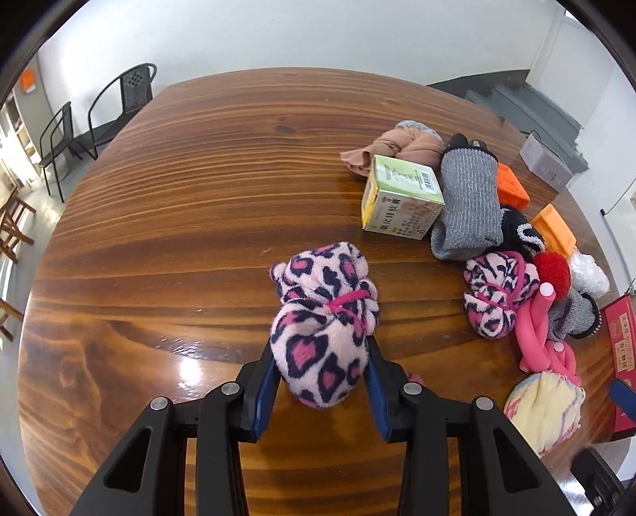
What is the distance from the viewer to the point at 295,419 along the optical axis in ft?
0.405

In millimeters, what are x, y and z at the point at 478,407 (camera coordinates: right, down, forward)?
(53, 43, 62)

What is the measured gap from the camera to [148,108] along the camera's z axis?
30.6 cm

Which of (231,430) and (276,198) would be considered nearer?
(231,430)

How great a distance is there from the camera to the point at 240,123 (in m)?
0.259

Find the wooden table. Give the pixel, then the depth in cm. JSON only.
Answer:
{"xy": [179, 238], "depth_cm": 17.2}

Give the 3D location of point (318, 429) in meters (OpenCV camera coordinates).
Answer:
(-0.002, 0.086, 0.122)

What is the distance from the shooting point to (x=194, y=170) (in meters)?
0.211

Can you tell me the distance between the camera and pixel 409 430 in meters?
0.064

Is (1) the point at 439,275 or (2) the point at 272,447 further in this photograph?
(1) the point at 439,275

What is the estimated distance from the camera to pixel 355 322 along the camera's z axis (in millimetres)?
104

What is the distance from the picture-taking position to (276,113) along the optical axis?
27.5 cm

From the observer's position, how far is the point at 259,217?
0.611ft

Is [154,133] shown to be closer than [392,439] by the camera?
No

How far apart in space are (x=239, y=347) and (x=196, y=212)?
0.124m

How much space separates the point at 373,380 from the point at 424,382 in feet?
0.233

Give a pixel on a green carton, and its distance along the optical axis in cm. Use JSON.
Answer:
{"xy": [402, 199], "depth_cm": 15.4}

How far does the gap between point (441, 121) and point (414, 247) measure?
0.317 m

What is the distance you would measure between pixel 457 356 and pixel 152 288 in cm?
22.6
